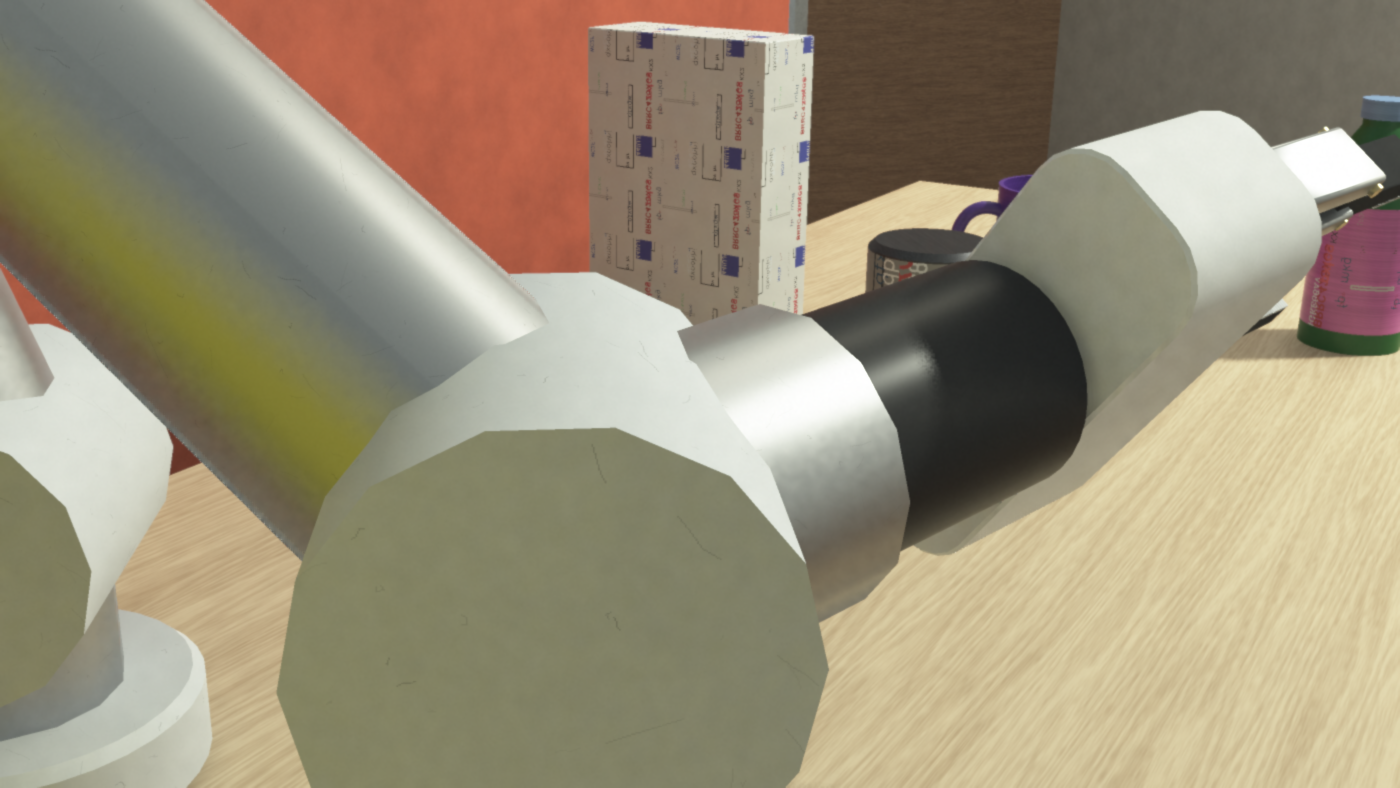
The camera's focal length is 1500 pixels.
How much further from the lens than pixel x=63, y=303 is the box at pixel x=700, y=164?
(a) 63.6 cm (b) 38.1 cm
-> a
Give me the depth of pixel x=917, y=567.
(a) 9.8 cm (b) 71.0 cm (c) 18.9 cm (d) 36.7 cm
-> b
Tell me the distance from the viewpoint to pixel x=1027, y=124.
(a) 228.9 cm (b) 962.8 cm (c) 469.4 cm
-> c
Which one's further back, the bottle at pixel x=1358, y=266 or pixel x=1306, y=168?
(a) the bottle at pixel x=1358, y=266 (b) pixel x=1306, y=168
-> a
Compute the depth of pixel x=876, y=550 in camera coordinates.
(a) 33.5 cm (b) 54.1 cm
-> a
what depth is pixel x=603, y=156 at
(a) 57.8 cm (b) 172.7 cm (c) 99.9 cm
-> c
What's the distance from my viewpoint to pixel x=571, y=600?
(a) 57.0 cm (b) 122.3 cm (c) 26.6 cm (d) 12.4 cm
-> c
